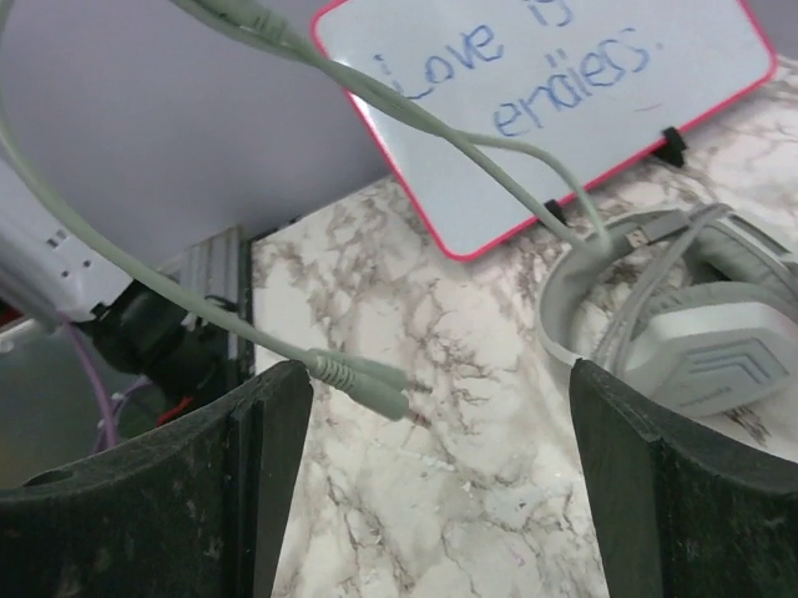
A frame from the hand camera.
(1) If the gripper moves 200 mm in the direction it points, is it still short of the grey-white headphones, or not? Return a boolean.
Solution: false
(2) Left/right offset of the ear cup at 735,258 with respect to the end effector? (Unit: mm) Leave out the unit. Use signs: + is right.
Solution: 192
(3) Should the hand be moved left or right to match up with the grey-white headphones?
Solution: right
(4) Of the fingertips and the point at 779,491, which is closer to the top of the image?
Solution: the fingertips
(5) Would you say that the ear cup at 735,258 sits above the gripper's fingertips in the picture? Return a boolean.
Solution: true
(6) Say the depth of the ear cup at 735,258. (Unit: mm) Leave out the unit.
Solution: 360
